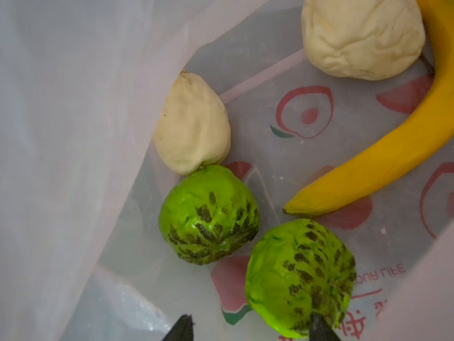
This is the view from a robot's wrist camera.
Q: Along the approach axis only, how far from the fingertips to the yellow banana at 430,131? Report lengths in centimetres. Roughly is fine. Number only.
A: 9
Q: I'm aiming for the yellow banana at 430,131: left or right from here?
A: right
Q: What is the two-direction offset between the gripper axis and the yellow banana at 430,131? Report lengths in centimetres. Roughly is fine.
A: right: 12; up: 6
